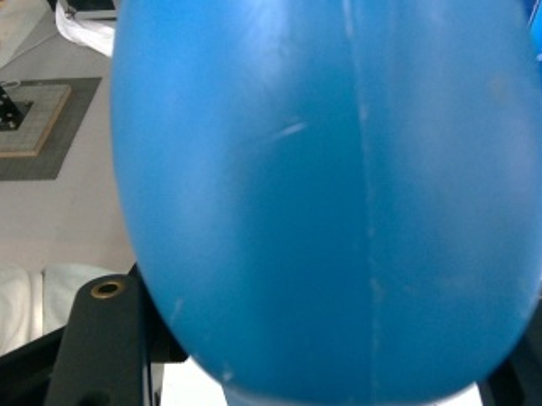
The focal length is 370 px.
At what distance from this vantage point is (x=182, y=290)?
5.8 cm

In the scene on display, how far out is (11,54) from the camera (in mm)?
1749

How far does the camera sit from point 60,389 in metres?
0.053

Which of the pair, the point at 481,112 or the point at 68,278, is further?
the point at 68,278

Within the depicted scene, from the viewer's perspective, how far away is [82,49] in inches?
69.21

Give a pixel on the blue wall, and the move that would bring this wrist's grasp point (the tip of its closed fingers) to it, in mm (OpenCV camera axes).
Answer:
(327, 195), offset (1, -7, -65)

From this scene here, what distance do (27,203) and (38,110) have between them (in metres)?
0.482

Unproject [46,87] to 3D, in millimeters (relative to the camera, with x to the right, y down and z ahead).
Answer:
(-973, -503, 1560)

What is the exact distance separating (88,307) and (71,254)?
1.151m

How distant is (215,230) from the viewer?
0.052 m

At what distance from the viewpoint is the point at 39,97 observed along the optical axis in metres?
1.515

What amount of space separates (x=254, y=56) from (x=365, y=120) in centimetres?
1.6

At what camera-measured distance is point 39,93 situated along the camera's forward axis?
60.32 inches

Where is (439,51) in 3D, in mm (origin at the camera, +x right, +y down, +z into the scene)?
(21, -19, 46)

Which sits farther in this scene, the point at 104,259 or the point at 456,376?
the point at 104,259

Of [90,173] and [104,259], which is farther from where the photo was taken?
[90,173]

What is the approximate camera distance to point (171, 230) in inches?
2.17
